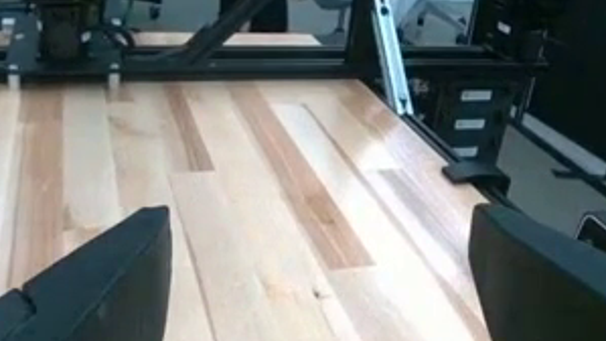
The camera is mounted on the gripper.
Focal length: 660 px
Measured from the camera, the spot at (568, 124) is 287 cm away.
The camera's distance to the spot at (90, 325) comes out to 7 cm.
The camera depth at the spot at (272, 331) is 42 cm.
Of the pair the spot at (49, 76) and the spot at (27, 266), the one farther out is the spot at (49, 76).
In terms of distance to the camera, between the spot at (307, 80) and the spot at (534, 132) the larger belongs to the spot at (534, 132).
